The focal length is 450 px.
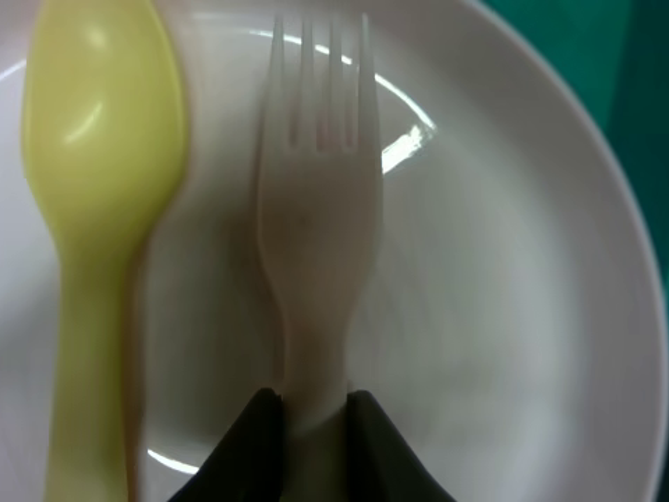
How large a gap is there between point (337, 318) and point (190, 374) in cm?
3.7

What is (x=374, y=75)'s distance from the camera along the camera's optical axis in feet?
0.326

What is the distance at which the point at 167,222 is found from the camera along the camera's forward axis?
100mm

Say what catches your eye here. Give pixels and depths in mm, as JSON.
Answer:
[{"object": "yellow spoon", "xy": [102, 209], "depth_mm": 92}, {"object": "white plastic fork", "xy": [318, 195], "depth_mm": 97}, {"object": "white plate", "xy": [526, 279], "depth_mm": 106}]

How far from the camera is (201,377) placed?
0.335 ft

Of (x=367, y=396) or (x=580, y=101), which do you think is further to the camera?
(x=580, y=101)

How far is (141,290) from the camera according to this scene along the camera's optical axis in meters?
0.100

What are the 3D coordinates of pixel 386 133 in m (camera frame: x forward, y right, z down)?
(0.102, 0.012, -0.026)

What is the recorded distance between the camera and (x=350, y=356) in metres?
0.103

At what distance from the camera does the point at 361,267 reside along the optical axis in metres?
0.100

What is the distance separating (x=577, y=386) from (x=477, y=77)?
2.92 inches

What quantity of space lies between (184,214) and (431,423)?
7.6 cm

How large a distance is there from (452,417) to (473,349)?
0.057 ft

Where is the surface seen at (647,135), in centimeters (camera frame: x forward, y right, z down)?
(10.7, 7.2, -2.7)

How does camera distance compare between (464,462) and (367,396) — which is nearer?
(367,396)

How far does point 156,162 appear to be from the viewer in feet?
0.308

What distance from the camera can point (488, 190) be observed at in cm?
10.5
